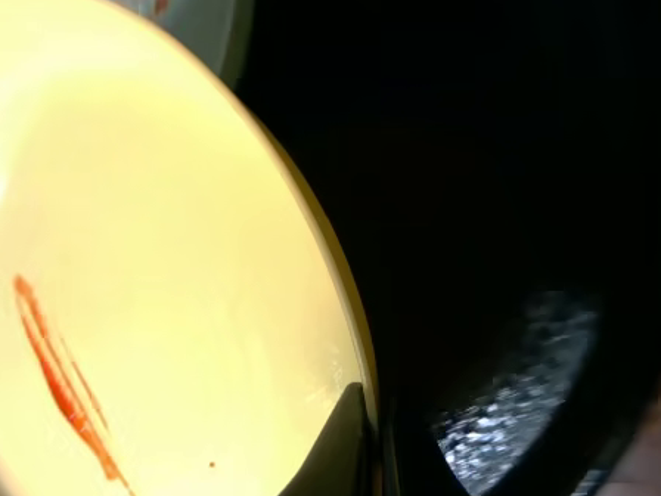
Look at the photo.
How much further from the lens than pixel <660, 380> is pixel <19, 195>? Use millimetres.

22 millimetres

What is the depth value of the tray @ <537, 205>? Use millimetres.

129 millimetres

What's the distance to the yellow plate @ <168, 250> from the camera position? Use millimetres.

122 millimetres

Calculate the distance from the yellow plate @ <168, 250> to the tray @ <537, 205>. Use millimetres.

98 millimetres

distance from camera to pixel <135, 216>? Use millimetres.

123 millimetres

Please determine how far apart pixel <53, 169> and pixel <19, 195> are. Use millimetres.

18 millimetres

